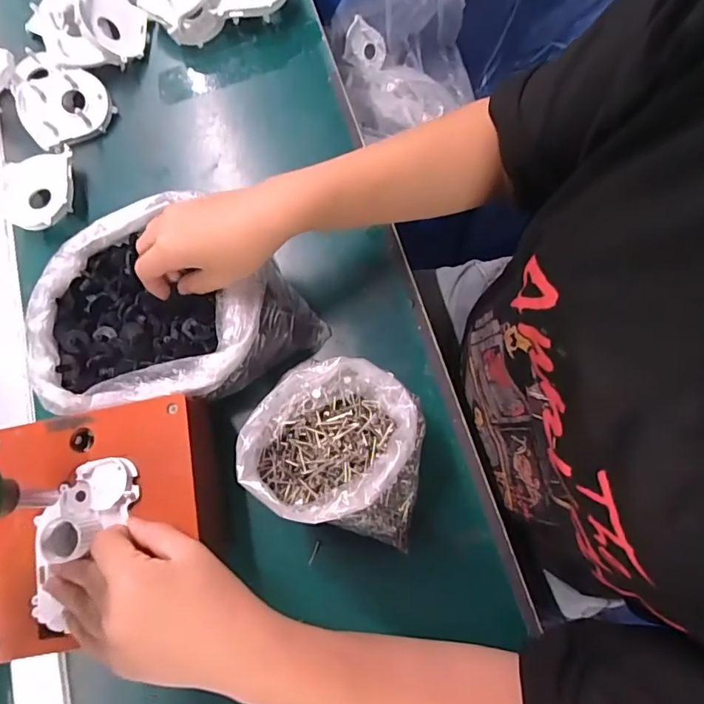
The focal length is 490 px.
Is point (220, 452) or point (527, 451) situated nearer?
point (527, 451)

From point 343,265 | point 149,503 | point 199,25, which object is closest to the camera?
point 149,503

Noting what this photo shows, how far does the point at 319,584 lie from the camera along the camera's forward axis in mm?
374

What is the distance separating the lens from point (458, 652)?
1.011 feet

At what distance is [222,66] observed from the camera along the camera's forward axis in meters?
0.501

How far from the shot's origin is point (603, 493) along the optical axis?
9.81 inches

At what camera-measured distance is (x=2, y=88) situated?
0.475 meters

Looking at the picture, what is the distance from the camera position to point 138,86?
0.507 meters

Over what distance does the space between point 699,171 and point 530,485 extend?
23.0 centimetres

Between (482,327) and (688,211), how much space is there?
0.186 metres

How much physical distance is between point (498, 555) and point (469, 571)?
0.026 meters

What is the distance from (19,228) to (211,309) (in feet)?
0.710

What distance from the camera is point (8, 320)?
44.7cm

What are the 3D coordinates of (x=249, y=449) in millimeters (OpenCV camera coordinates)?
(-67, 64, 320)

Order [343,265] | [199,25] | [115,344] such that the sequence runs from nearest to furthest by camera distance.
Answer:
[115,344] → [343,265] → [199,25]

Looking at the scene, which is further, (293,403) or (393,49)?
(393,49)

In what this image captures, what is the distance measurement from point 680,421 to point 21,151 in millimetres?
615

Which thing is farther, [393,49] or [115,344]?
[393,49]

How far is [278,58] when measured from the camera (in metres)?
0.493

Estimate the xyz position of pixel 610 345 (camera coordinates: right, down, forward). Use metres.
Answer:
(0.130, -0.003, 0.245)

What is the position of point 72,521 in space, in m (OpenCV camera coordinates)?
(-0.175, 0.106, 0.306)

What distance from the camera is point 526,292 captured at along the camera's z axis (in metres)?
0.287

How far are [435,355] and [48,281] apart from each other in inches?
12.10
